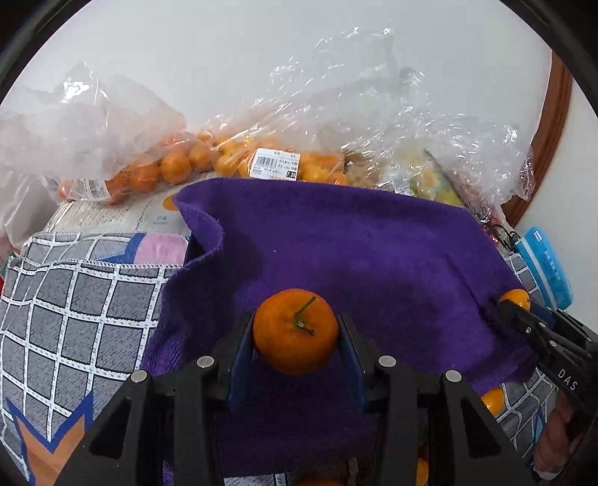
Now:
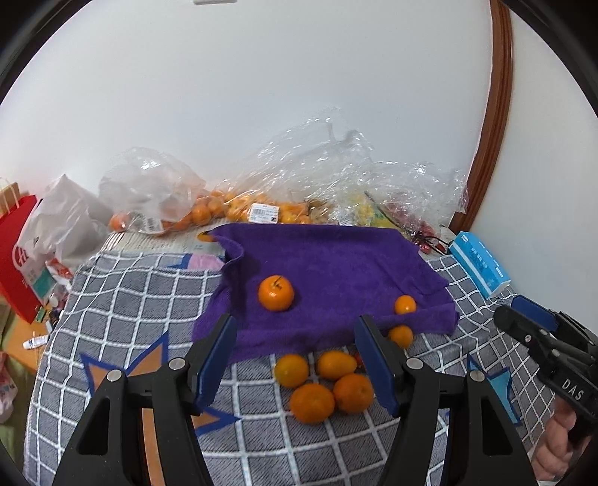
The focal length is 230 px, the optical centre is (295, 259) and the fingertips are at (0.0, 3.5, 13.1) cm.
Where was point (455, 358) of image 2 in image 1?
[531, 415]
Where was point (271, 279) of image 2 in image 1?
[285, 298]
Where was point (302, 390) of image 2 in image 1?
out of view
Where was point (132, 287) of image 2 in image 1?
[50, 298]
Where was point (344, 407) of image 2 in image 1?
out of view
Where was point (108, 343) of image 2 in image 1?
[29, 391]
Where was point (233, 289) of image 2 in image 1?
[201, 319]
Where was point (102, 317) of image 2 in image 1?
[20, 347]
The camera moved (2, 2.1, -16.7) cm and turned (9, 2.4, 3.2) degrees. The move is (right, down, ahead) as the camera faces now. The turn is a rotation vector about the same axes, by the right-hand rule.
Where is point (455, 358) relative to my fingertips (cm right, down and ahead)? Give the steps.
In image 1: (531, 415)
Lens distortion: too large to triangulate
Depth by eye ≈ 24.0 cm
Right of the camera ≈ 22.3 cm
Down from the camera ≈ 13.7 cm
From the fingertips = (right, down, depth) - fingertips = (22.3, 13.7, 24.0) - (0.0, 3.5, 13.1) = (22.3, 10.2, 10.9) cm
Between the fingers? no
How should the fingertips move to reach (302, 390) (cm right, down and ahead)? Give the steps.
In image 1: out of view, so can't triangulate
Depth by eye ≈ 18.4 cm
Right of the camera ≈ 0.6 cm
Down from the camera ≈ 11.8 cm
From the fingertips = (right, down, depth) - fingertips = (0.6, 11.8, 18.4) - (0.0, 3.5, 13.1) = (0.6, 8.3, 5.3) cm
Between the fingers? no
